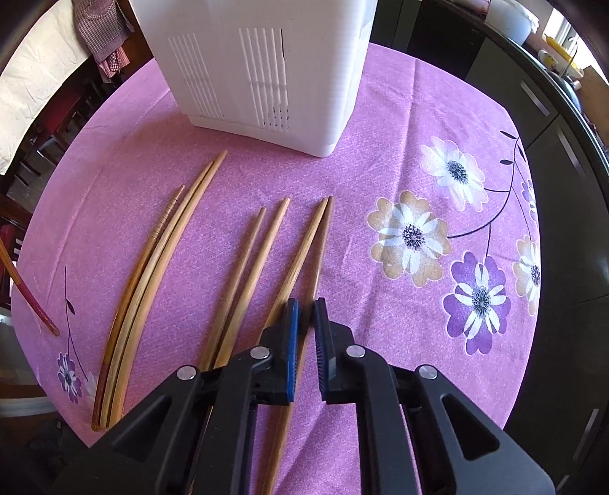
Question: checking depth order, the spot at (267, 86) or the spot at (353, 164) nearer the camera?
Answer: spot at (267, 86)

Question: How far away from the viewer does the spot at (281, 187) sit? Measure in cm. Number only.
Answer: 15.1

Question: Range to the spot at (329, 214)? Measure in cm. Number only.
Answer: 14.5

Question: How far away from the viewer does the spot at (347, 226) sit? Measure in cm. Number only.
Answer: 14.3

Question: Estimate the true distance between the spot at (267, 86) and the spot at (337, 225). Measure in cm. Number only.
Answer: 9.4

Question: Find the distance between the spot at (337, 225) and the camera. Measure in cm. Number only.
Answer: 14.4

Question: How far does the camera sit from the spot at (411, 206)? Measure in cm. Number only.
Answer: 14.8

